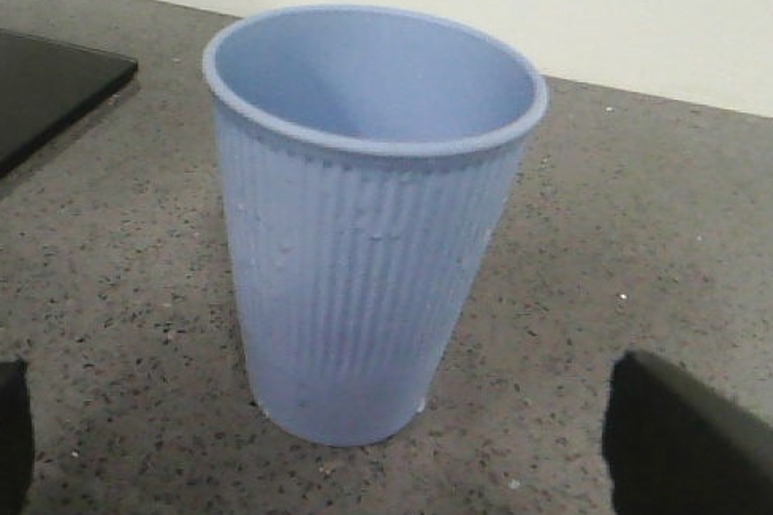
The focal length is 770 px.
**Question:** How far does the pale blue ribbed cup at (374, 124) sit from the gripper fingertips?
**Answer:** around 119 mm

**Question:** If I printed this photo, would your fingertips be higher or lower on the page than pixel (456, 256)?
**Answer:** lower

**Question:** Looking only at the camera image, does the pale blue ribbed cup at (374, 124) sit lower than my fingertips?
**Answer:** no

